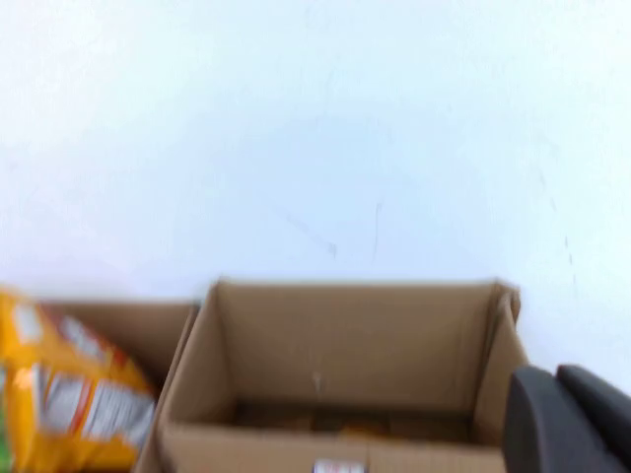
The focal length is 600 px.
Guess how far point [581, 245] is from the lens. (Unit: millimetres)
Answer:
536 millimetres
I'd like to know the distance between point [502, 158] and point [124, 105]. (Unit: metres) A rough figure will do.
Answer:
0.31 metres
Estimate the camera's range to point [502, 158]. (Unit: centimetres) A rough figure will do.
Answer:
49 centimetres
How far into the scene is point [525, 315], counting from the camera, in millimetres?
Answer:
588 millimetres
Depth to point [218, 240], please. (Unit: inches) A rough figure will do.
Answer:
22 inches
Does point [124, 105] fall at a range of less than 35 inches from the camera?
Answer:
yep
